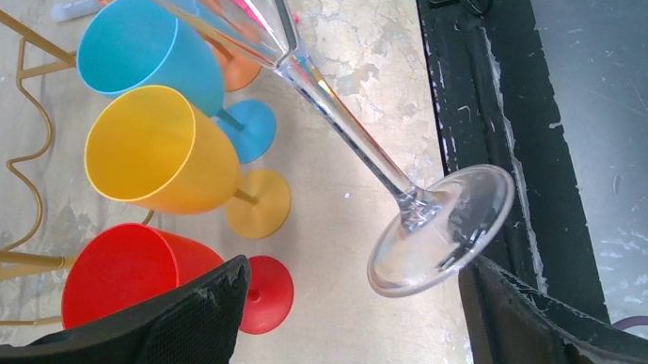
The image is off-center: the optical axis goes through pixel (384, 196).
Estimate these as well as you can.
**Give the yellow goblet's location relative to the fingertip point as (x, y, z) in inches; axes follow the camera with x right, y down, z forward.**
(-6.7, -2.3, 6.8)

